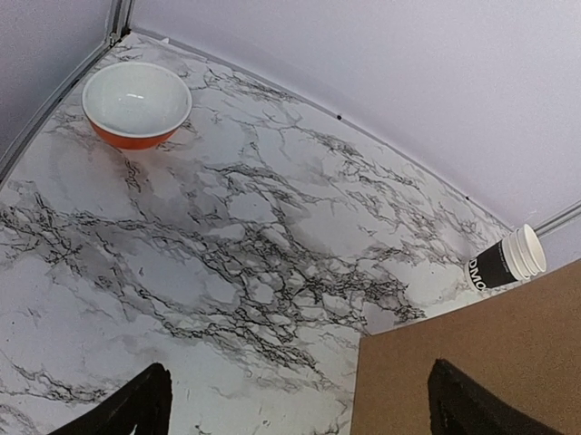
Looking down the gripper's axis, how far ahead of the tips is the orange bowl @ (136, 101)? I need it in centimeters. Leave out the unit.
27
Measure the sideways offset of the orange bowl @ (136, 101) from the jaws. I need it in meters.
left: 0.18
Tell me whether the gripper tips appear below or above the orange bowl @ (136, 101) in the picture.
below
